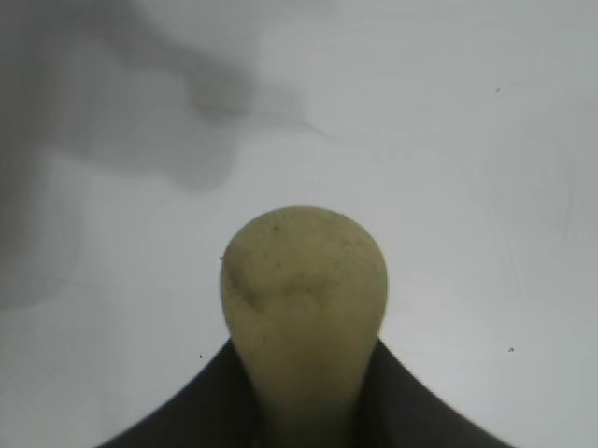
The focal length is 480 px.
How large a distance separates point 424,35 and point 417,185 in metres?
0.082

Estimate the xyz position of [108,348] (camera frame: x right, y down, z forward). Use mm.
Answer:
(-110, 77, 276)

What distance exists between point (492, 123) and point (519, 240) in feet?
0.226

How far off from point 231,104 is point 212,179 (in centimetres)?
4.3

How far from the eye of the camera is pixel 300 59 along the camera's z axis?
26.1 centimetres

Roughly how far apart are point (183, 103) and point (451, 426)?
0.750 ft

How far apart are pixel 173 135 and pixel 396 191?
0.128 metres

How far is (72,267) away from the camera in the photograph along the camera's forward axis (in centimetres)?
27.0

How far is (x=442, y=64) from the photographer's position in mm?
264

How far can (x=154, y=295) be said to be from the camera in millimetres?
273

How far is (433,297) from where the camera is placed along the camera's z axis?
28.0 centimetres

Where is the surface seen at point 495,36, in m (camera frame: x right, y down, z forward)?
(0.106, -0.097, 0.264)

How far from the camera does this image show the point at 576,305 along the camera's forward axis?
28.4cm

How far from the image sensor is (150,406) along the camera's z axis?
0.280 metres

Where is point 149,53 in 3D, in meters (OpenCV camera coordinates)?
(-0.081, -0.085, 0.257)

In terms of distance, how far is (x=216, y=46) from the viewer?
25.8cm

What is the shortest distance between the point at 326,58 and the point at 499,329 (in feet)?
0.609

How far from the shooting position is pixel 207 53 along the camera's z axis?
258mm
